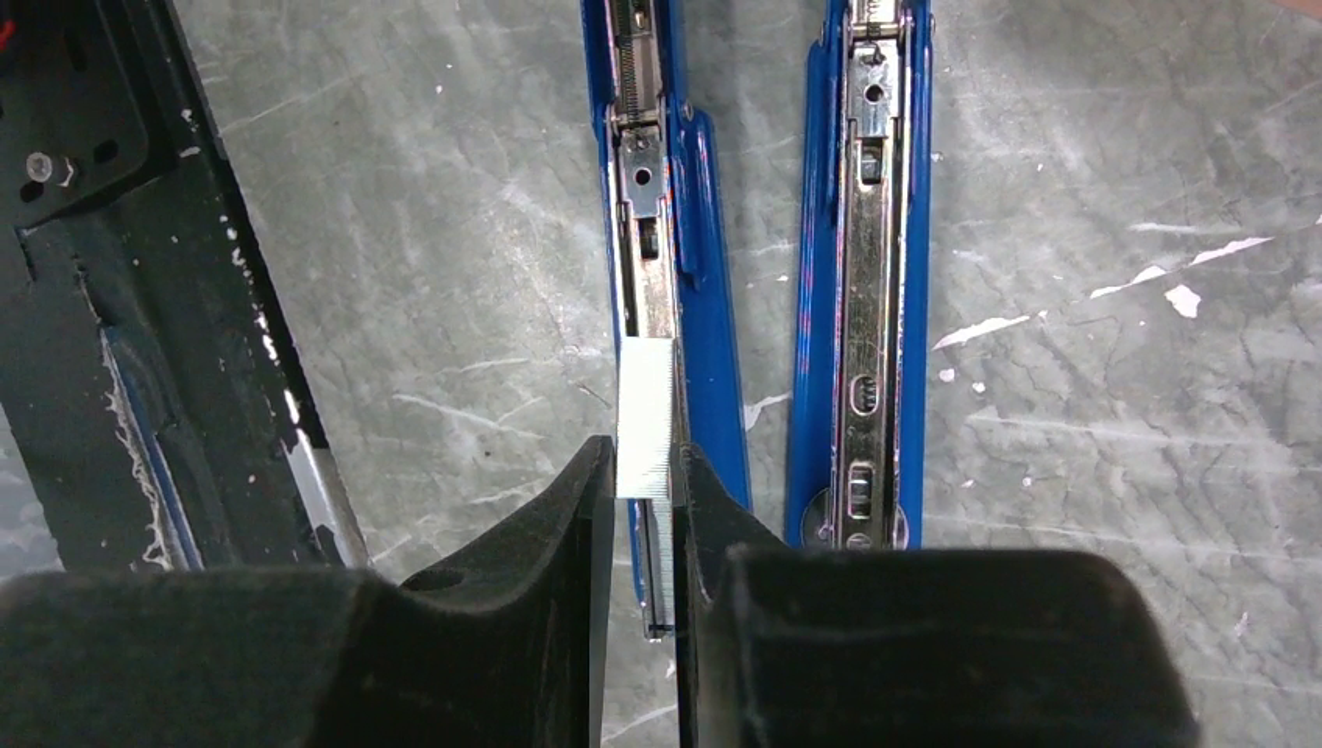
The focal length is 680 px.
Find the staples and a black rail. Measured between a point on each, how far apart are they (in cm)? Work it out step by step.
Staples: pixel (646, 421), depth ≈ 14.2 cm
Black rail: pixel (94, 312), depth ≈ 23.7 cm
Difference in the image plane ≈ 20.2 cm
Depth difference = 23.7 − 14.2 = 9.5 cm
Straight-line distance = √(difference in the image plane² + depth difference²) = √(20.2² + 9.5²) = 22.3 cm
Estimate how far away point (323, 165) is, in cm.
22.0
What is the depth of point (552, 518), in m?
0.10
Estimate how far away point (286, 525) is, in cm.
23.4
